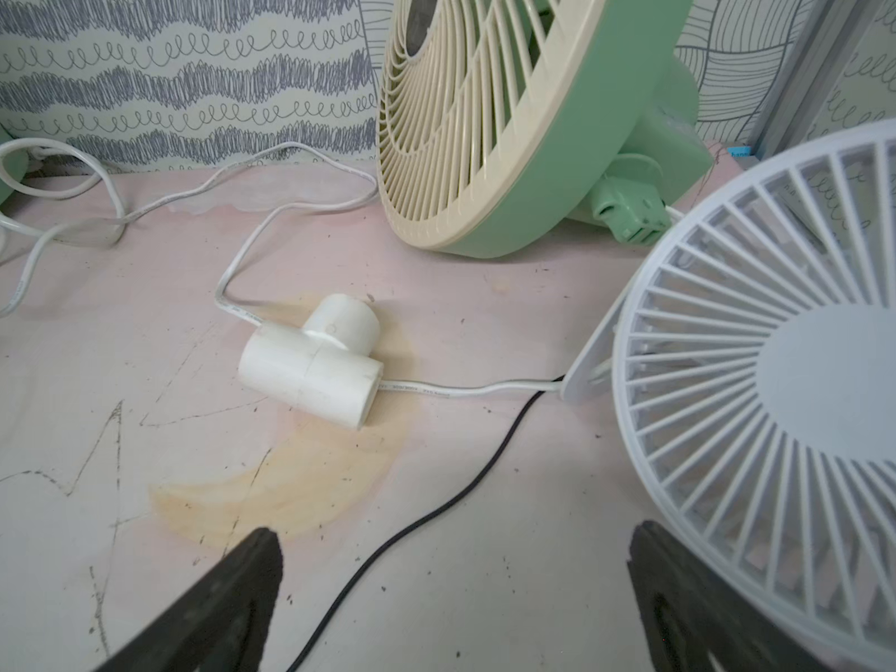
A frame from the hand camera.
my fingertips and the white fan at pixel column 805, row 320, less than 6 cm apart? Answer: No.
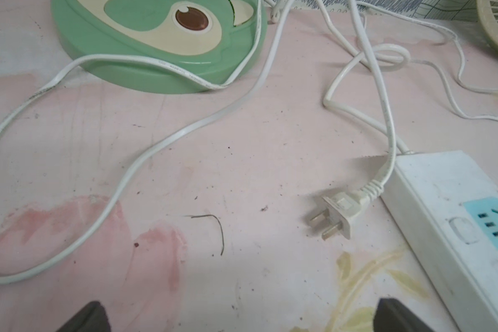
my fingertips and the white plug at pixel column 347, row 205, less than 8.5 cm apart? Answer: No.
